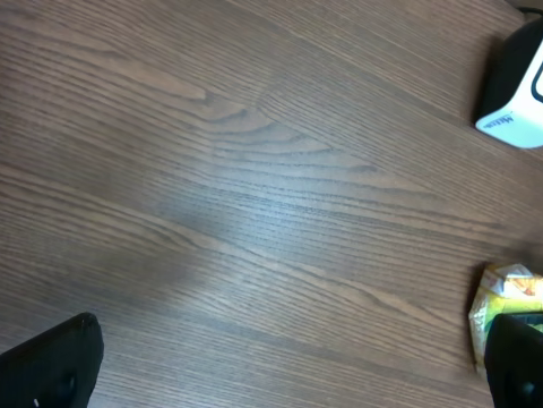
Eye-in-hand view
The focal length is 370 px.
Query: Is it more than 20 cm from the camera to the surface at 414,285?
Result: yes
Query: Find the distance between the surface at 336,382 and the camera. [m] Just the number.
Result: 0.367
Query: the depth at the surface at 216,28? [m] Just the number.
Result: 0.344
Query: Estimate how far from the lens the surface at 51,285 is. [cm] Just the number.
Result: 30.8
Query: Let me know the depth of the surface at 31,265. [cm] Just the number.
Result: 30.4
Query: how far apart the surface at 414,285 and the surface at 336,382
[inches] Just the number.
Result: 5.2
